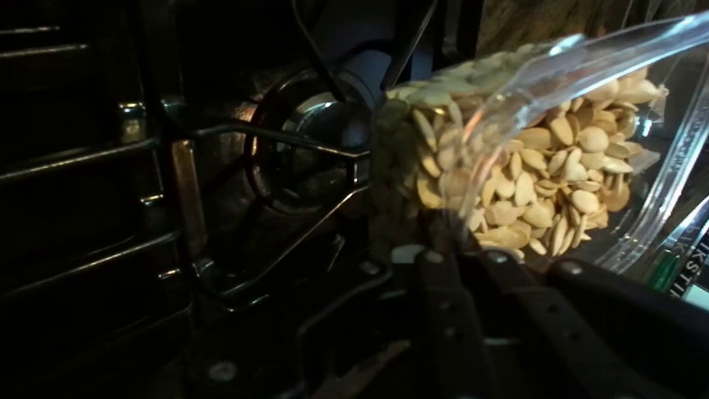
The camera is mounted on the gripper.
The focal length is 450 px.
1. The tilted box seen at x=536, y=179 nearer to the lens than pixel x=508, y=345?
No
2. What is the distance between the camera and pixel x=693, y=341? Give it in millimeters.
95 mm
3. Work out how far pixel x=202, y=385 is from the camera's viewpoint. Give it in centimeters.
8.1 cm
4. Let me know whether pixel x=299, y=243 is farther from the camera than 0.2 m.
Yes
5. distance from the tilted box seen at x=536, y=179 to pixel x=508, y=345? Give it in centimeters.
13.7 cm
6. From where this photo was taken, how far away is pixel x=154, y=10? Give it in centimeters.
19.9 cm
